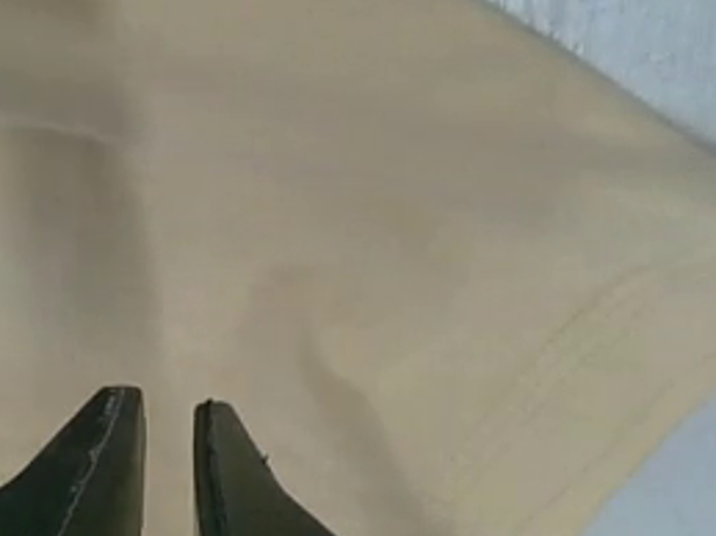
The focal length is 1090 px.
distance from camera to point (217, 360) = 0.19 meters
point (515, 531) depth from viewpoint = 0.22 meters
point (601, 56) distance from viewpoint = 0.18 meters
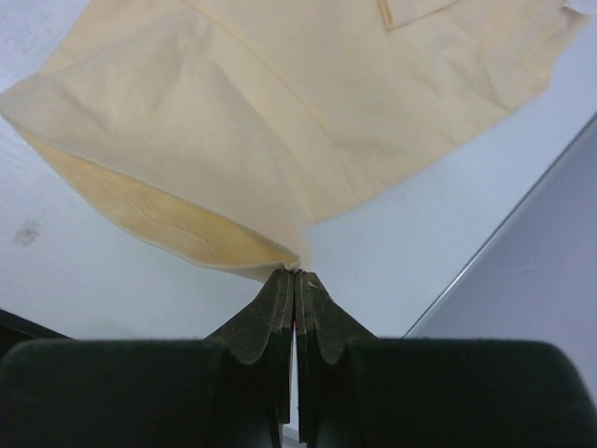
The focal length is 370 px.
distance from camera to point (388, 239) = 0.34 meters
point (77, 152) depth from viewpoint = 0.22 meters
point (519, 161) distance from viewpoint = 0.35 meters
